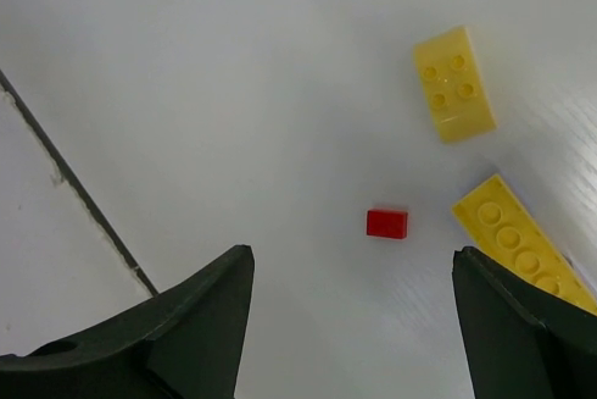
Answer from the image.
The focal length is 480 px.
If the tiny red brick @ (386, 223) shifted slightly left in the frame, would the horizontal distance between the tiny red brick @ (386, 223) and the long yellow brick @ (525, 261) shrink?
no
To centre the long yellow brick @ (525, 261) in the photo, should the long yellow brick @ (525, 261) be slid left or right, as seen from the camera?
left
